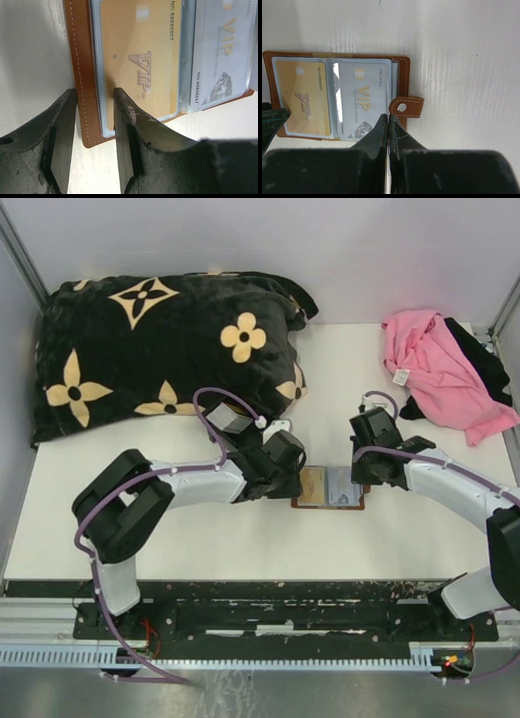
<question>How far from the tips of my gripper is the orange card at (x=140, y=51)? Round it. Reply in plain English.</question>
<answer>Measured at the fingertips, my distance to the orange card at (x=140, y=51) is 4 cm.</answer>
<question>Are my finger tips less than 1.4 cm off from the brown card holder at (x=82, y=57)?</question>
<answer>Nope</answer>
